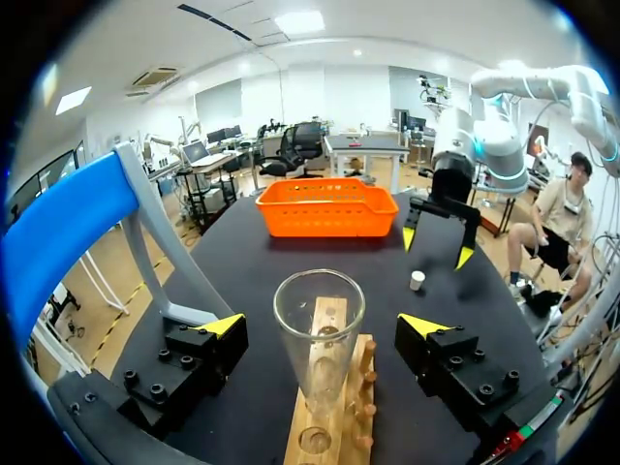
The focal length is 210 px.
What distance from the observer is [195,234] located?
80.17 inches

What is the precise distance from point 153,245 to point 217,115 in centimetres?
446.6

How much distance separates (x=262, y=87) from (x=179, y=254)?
5.64 metres

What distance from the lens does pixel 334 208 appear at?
39.1 cm

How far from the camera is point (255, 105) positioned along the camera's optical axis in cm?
427.1

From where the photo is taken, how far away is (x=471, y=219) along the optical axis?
0.889 feet

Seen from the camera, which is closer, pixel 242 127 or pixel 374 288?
pixel 374 288

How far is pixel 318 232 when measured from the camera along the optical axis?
437 millimetres

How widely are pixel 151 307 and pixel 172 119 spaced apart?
596.8 cm

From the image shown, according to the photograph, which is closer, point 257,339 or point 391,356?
point 391,356

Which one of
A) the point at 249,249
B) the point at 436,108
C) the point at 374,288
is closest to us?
the point at 374,288

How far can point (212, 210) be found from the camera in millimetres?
2281

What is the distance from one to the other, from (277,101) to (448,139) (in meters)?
5.31

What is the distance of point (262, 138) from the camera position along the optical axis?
7.354ft

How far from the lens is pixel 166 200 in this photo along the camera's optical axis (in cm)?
333.3

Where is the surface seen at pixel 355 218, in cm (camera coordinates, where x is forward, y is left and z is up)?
(40.3, -6.9, 4.7)

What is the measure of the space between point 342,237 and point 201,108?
21.226 feet

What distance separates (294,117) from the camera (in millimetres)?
4358

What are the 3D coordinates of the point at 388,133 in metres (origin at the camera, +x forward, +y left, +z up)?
(4.220, -1.642, 2.607)

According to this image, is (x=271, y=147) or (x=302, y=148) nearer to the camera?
(x=302, y=148)

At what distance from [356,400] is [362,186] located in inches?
18.12

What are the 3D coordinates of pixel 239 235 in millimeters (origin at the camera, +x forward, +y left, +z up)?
(467, 192, 16)

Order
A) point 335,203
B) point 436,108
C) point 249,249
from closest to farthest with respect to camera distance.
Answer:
point 335,203 < point 249,249 < point 436,108
